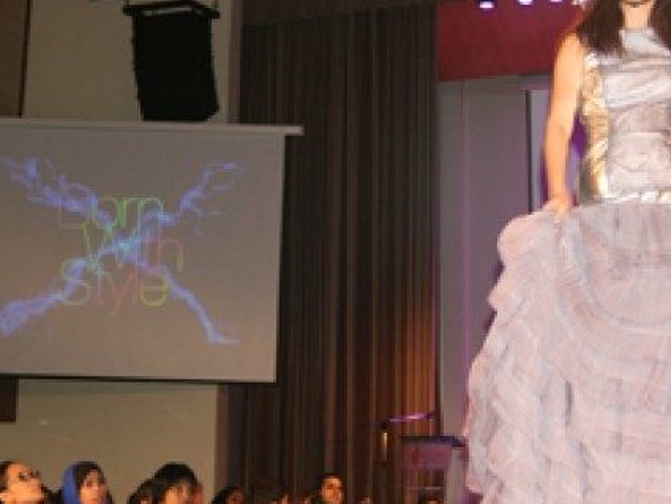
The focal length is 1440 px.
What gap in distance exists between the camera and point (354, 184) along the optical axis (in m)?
10.2

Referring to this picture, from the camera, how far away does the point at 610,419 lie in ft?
8.60

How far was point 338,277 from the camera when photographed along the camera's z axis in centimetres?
1006

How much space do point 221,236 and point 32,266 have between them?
4.28ft

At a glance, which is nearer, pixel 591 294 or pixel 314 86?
pixel 591 294

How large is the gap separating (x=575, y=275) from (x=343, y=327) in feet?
24.0

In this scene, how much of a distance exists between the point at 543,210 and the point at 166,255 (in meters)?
6.98

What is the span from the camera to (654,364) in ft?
8.60

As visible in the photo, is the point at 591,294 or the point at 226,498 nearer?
the point at 591,294

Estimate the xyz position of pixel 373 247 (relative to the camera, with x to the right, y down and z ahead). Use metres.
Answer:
(0.26, -0.03, 10.01)

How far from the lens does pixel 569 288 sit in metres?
2.74

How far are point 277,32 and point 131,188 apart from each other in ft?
5.70

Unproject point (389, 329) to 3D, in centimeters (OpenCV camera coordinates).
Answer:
(37, 53, 990)

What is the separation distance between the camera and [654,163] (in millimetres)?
2812

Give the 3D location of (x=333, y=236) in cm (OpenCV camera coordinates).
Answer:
(-1, -11, 1009)

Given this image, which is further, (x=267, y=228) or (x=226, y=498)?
(x=267, y=228)

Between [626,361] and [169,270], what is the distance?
23.6 ft

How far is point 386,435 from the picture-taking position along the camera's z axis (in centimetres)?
959

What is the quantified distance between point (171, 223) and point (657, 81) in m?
7.06

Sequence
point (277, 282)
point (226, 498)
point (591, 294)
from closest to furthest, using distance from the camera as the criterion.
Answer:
point (591, 294) → point (226, 498) → point (277, 282)

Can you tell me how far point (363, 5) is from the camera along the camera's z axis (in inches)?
404

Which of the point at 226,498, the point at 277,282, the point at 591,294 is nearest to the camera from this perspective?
the point at 591,294

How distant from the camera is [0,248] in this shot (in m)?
9.79
